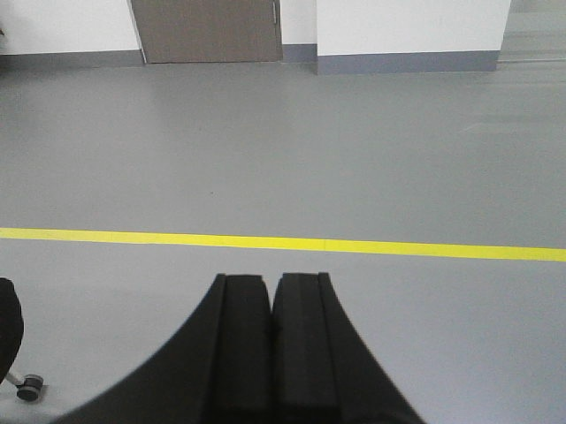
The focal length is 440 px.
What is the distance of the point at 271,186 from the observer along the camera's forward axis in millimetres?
1659

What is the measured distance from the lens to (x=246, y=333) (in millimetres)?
104

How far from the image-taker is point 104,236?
151.1 cm

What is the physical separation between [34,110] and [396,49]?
202.6 cm

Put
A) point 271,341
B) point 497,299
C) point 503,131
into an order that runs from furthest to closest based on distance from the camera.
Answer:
1. point 503,131
2. point 497,299
3. point 271,341

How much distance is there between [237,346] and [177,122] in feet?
7.145

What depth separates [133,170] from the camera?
185.3 centimetres

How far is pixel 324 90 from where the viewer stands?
7.658 feet

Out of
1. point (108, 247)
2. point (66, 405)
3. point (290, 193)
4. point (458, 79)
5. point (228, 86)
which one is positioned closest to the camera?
point (66, 405)

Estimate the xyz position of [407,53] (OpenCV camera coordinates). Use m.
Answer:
(0.718, -0.745, 2.369)

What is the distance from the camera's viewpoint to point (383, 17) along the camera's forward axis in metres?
2.294

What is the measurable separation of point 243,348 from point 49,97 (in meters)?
2.900

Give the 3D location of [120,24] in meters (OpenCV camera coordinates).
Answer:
(-0.972, -1.067, 2.804)

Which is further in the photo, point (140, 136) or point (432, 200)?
point (140, 136)

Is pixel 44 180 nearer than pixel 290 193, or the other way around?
pixel 290 193

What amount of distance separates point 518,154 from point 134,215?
1.458m

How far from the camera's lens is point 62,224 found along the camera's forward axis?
1587mm

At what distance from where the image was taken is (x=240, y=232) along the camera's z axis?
1.461 metres

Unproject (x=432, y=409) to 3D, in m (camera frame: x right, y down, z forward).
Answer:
(0.337, 0.462, 0.934)

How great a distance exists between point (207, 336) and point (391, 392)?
1.62 inches

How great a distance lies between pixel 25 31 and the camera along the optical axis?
2934 mm

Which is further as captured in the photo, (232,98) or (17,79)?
(17,79)

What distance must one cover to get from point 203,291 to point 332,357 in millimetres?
1165
